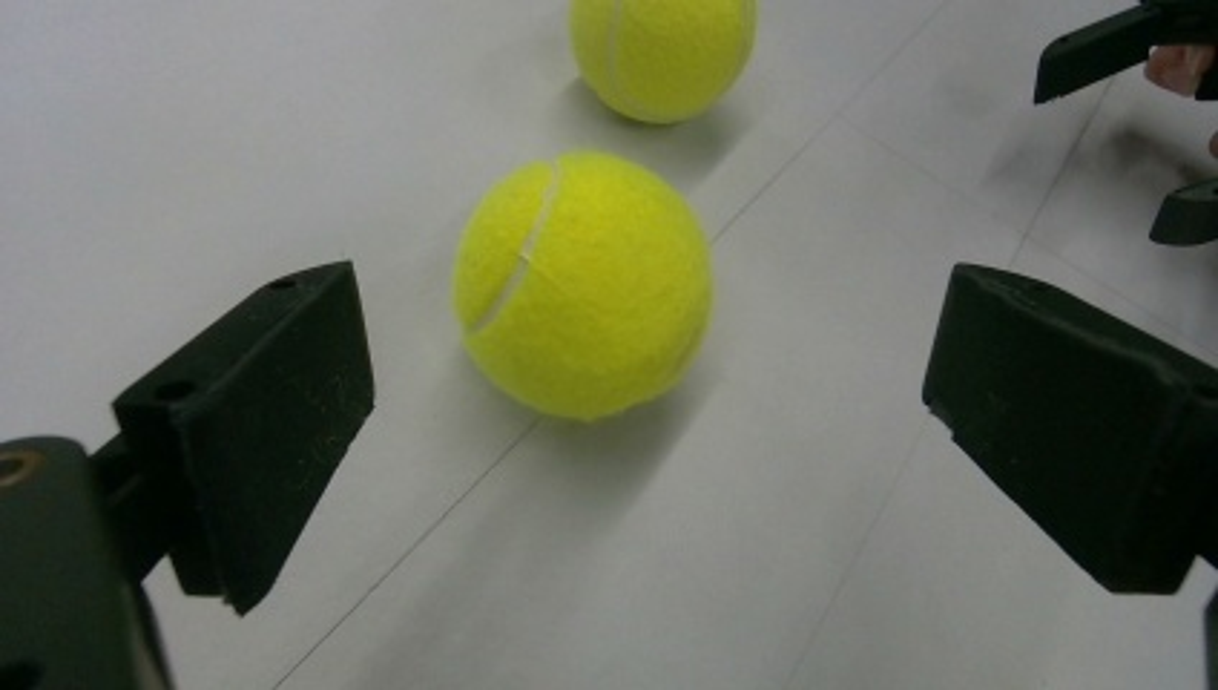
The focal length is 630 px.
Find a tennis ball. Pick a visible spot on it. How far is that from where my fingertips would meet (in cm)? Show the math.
Where the fingertips would meet: at (636, 318), depth ≈ 10.8 cm
Tennis ball: at (581, 274), depth ≈ 13.0 cm
Forward = object depth − fingertip depth = 13.0 − 10.8 = 2.2 cm
Right of the fingertips ≈ -1.0 cm
Down from the fingertips ≈ -1.0 cm
Distance = √(forward² + right² + down²) = √(2.2² + (-1.0)² + (-1.0)²) = 2.6 cm
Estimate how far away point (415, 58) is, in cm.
24.7
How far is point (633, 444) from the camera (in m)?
0.179
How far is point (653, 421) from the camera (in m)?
0.183
